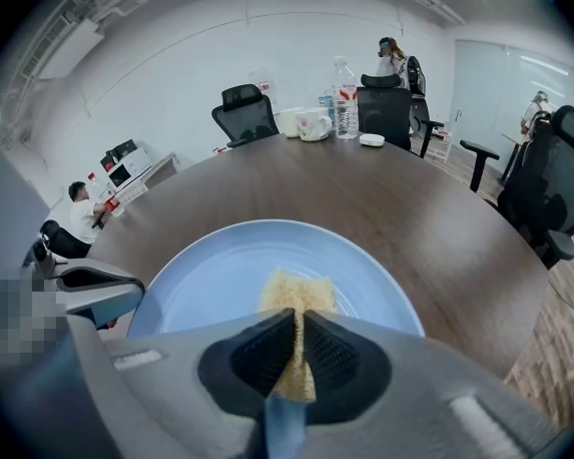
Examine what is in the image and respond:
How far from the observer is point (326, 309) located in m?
0.11

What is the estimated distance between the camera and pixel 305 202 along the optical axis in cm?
22.4

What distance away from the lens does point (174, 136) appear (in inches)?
71.58

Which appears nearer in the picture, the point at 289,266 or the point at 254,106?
the point at 289,266

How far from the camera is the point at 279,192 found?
259mm

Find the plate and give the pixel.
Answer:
(212, 273)

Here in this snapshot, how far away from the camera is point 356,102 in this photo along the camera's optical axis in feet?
1.07

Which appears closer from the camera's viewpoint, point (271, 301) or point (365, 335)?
point (365, 335)

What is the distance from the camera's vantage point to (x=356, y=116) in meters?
0.36

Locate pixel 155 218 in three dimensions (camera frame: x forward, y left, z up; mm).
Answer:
(324, 334, 29)

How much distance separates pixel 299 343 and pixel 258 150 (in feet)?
1.71

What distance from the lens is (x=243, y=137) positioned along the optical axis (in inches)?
47.86

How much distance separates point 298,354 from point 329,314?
0.146 ft

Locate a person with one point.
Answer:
[77, 207]

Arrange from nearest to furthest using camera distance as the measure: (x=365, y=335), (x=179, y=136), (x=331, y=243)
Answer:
(x=365, y=335)
(x=331, y=243)
(x=179, y=136)

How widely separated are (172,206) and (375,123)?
5.220ft

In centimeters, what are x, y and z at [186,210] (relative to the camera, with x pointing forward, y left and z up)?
(30.1, 21.9, 4.1)

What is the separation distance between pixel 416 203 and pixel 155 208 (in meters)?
0.60

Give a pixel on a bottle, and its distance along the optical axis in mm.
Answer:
(346,104), 330 mm

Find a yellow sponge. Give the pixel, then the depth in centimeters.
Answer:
(298, 288), 12.5 centimeters

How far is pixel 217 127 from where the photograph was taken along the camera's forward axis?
6.320 ft
